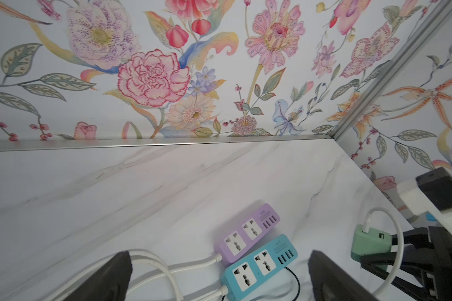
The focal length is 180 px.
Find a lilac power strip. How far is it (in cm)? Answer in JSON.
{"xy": [249, 230], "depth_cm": 37.7}
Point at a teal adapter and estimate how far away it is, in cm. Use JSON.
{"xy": [254, 269], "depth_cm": 33.1}
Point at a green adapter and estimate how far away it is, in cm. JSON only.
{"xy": [371, 242], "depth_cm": 24.3}
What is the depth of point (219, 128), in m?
0.593
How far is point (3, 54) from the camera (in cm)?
31.5
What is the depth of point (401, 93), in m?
0.620
